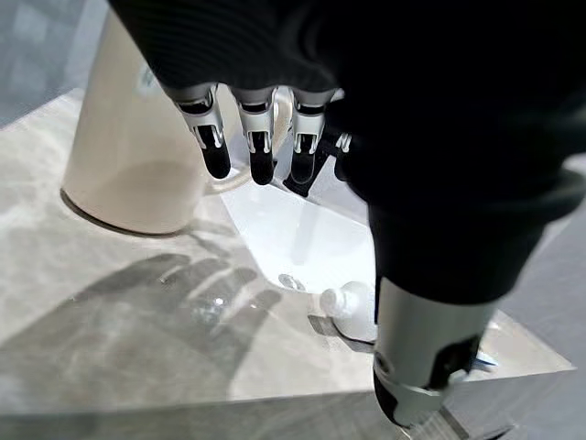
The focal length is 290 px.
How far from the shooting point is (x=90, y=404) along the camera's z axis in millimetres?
109

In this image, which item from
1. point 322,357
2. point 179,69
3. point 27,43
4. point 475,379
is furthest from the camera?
point 27,43

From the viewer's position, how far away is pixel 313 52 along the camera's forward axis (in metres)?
0.062

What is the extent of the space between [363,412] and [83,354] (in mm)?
151

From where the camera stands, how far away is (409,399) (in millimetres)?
91

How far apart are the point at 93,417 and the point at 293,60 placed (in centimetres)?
13.9

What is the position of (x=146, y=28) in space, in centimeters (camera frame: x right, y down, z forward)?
(-3.5, -4.9, 6.7)

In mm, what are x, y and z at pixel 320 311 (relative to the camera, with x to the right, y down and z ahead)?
(16, 53, 206)

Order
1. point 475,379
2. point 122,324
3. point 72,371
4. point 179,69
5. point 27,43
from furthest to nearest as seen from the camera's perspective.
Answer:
point 27,43 > point 475,379 > point 122,324 > point 72,371 > point 179,69

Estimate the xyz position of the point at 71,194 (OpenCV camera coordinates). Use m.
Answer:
(-0.134, -0.026, 0.170)

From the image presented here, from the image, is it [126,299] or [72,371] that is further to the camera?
[126,299]

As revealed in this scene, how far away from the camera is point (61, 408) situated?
0.340ft

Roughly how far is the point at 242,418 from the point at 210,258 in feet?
0.342

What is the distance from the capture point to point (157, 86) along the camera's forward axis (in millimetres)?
159

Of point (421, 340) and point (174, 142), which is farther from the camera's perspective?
point (174, 142)

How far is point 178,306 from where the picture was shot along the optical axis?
0.164m

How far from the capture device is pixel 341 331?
20.3 cm

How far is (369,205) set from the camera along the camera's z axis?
73 mm

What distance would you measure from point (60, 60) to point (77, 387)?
19.43 inches

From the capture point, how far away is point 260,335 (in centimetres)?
17.0

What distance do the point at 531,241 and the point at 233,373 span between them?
0.137 meters

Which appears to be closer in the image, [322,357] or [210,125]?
[210,125]
